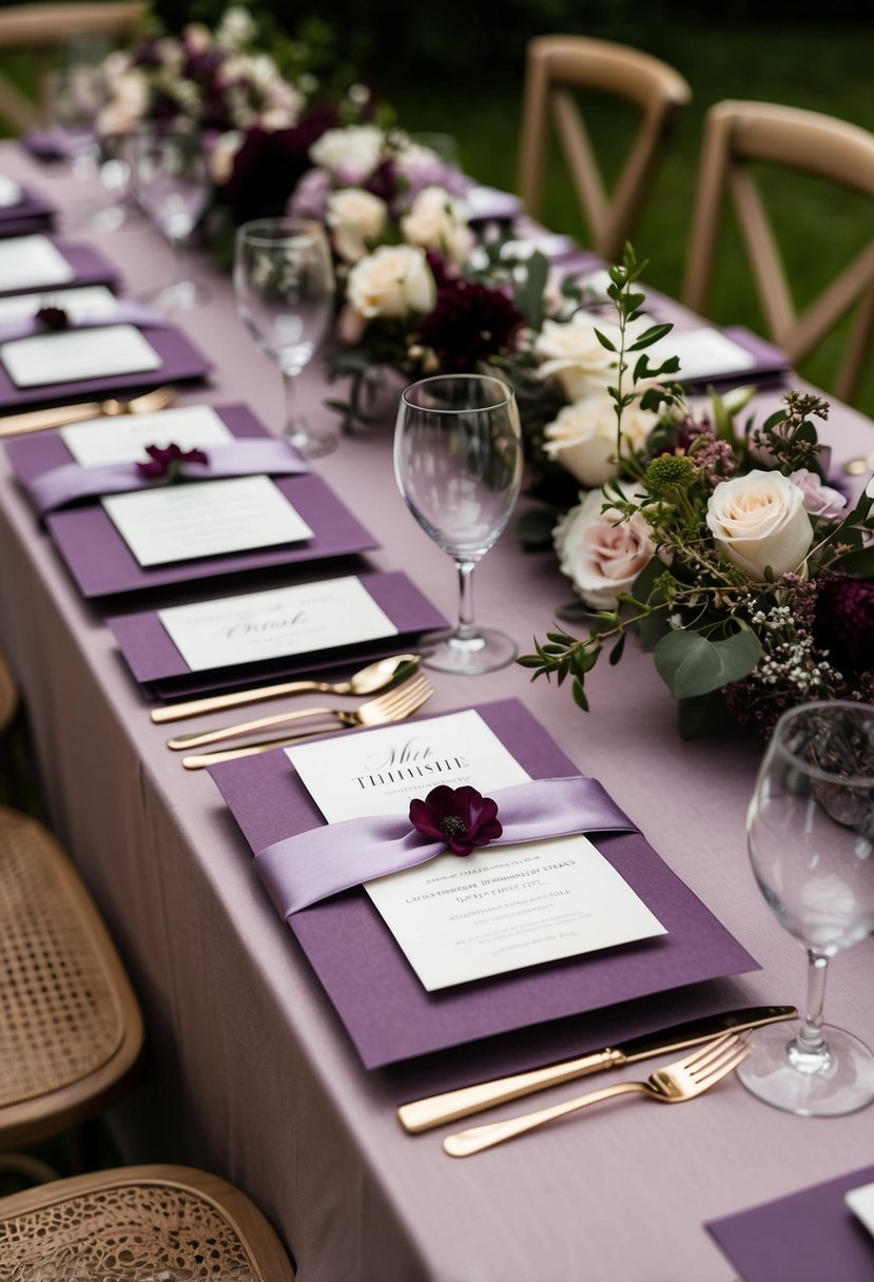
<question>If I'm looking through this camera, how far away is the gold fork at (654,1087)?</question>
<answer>It's 4.0 ft away.</answer>
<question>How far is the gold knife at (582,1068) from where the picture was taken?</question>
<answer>Estimated at 4.0 ft.</answer>
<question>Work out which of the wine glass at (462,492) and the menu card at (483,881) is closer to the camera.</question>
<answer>Going with the menu card.</answer>
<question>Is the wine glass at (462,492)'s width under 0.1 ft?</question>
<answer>No</answer>
